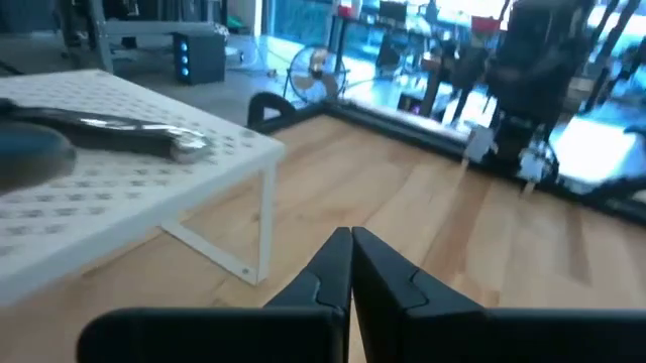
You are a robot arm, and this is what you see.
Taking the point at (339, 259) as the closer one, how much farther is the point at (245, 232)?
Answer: Along the optical axis, the point at (245, 232) is offset behind the point at (339, 259) by 27.3 cm.
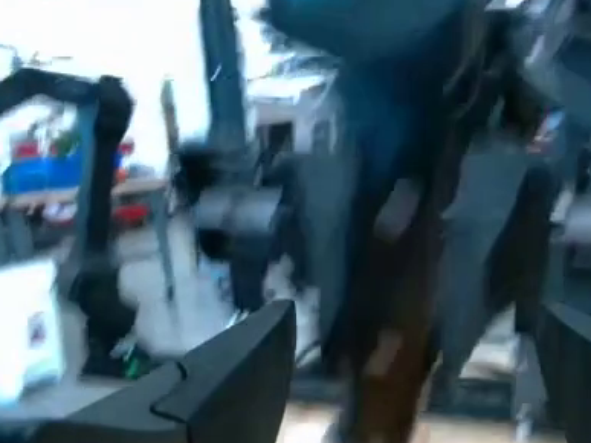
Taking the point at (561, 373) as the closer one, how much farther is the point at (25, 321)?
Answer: Along the optical axis, the point at (25, 321) is offset behind the point at (561, 373) by 266.4 cm.
